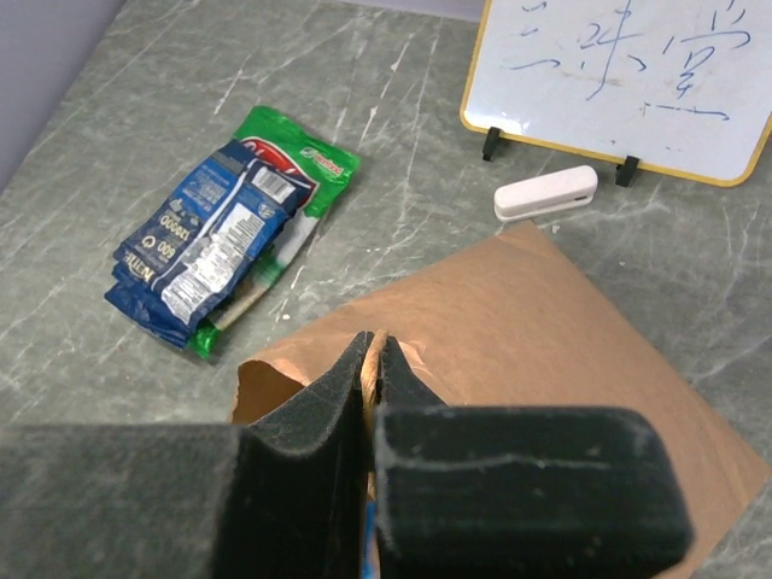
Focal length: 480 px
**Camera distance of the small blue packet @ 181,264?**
roughly 21.1 in

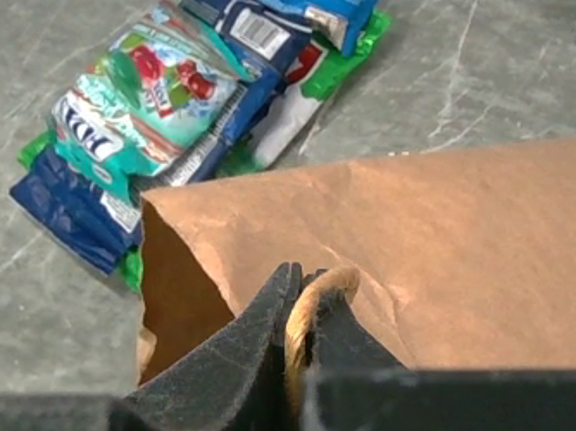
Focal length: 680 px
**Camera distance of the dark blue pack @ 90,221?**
roughly 20.7 in

